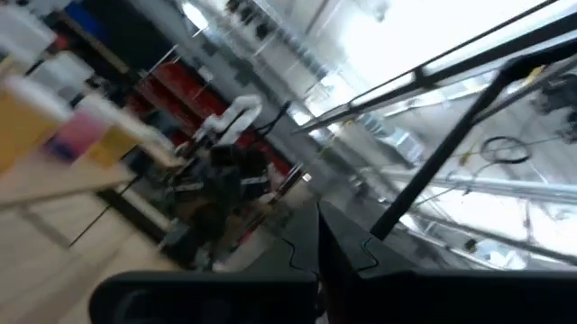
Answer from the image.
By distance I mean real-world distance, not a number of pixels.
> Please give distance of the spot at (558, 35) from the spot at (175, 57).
3.59 m.
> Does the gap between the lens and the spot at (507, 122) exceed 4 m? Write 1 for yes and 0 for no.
0
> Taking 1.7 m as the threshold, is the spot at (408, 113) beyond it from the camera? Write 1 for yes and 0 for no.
1
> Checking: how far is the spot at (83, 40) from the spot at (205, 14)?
1.40 m.
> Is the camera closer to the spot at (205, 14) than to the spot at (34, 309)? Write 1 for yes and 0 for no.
0
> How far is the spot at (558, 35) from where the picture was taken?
1.07 m.
